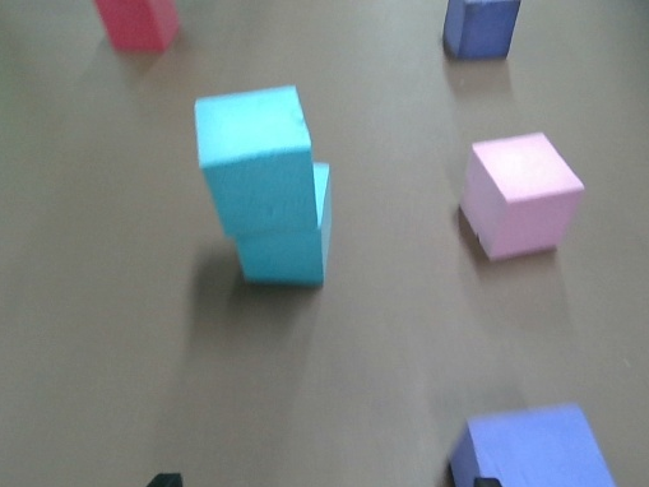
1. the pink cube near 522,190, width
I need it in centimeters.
9.2 centimeters
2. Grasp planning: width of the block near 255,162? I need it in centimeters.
5.9 centimeters
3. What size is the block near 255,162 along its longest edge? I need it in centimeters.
8.3 centimeters
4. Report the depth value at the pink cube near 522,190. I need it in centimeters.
33.9 centimeters
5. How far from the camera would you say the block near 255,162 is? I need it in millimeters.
268 millimeters
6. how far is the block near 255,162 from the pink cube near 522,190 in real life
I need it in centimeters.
18.2 centimeters
